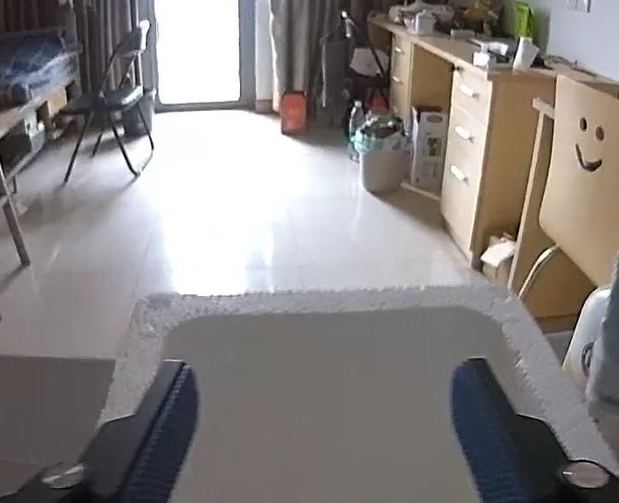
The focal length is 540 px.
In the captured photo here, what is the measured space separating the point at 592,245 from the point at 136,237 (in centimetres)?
166.8

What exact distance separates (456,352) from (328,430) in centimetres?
7.0

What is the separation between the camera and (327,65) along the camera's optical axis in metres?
2.96

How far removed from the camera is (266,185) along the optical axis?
8.298 feet

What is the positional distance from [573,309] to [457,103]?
33.73 inches

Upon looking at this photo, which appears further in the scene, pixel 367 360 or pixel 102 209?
pixel 102 209

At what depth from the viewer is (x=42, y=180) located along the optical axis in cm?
255.8

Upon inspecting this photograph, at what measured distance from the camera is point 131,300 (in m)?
1.71

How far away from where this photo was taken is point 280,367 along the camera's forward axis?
22.9cm

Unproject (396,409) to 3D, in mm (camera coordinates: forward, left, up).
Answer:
(243, -41, -74)

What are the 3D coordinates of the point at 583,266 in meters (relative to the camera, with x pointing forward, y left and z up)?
(1.129, -0.632, -0.040)

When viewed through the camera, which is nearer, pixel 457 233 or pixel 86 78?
pixel 457 233

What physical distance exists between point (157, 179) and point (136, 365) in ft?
8.31

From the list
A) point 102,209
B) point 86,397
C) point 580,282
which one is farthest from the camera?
point 102,209

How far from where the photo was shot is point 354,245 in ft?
6.79

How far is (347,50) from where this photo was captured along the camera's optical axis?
2922 millimetres

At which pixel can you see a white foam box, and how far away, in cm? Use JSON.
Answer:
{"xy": [179, 320], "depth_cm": 21.3}

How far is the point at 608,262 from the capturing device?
3.372ft
